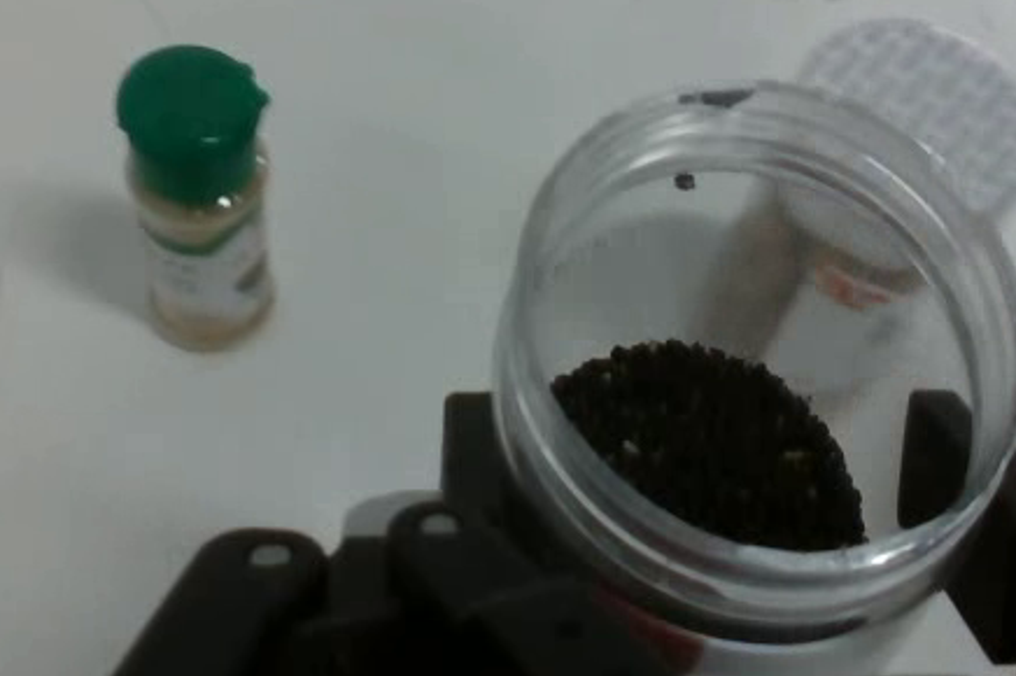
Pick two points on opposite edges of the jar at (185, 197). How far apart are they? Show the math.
Physical span ≈ 3.3 cm
Edge pixels: (133, 199), (261, 196)
Span in pixels = √((261 - 133)² + (199 - 196)²) = 128 px
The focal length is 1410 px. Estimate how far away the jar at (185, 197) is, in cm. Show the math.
Depth = focal length · physical span / span in pixels = 1410 · 3.3 / 128 = 36.4 cm
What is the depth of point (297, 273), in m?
0.451
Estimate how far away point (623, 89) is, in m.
0.500
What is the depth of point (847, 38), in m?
0.364
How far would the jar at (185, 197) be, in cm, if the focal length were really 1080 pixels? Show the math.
Depth = focal length · physical span / span in pixels = 1080 · 3.3 / 128 = 27.8 cm
